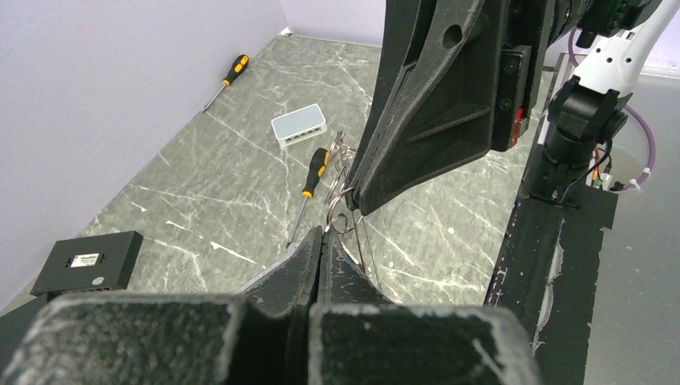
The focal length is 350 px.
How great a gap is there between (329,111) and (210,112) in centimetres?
28.9

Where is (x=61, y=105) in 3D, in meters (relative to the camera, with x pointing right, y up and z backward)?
(-0.469, 0.151, -0.578)

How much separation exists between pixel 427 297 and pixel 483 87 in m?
0.371

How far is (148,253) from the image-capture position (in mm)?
601

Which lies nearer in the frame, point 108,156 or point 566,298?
point 566,298

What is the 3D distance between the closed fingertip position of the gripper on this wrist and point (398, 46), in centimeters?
9.0

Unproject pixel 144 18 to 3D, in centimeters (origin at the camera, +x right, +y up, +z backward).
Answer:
(-37.1, 33.6, -65.4)

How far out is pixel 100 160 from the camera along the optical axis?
661 mm

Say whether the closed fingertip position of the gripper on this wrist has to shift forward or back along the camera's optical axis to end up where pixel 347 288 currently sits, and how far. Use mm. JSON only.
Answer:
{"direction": "back", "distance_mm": 66}

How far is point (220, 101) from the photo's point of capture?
0.831 metres

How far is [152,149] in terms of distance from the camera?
0.749 m

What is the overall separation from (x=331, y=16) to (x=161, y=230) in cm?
67.5

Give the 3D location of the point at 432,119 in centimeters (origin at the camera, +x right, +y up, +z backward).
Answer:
(4.4, 3.5, -16.1)

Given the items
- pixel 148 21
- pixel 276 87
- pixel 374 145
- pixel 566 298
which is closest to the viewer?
pixel 374 145

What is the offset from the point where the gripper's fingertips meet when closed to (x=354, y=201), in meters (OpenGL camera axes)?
(0.013, 0.014, -0.006)

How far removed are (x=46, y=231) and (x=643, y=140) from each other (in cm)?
103.3

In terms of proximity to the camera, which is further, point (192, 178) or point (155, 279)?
point (192, 178)

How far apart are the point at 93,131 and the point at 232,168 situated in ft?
0.841

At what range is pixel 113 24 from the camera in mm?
610

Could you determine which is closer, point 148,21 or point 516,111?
point 516,111

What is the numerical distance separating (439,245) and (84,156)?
25.45 inches

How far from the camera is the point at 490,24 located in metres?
0.146

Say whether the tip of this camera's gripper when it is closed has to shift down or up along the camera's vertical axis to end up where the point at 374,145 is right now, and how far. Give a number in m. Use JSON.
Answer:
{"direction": "up", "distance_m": 0.039}

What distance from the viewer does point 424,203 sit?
564 millimetres

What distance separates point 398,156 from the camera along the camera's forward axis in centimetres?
15.5

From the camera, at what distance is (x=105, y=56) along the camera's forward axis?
61.3cm

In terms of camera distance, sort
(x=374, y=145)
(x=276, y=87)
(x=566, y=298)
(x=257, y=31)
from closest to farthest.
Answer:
(x=374, y=145)
(x=566, y=298)
(x=276, y=87)
(x=257, y=31)
